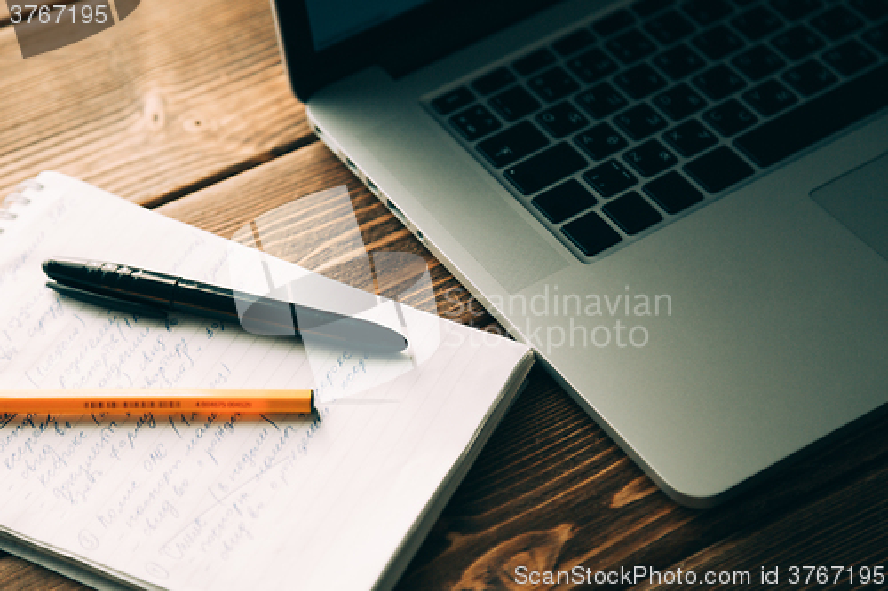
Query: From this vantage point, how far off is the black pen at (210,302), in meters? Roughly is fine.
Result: 0.31 meters
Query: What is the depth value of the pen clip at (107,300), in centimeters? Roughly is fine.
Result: 32 centimeters
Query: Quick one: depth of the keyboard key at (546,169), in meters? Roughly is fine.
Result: 0.34 meters
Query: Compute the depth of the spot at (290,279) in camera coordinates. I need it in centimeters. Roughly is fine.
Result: 33 centimeters
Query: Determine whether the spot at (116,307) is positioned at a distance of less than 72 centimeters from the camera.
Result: Yes
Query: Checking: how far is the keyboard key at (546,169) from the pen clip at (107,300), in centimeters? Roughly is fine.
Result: 17 centimeters
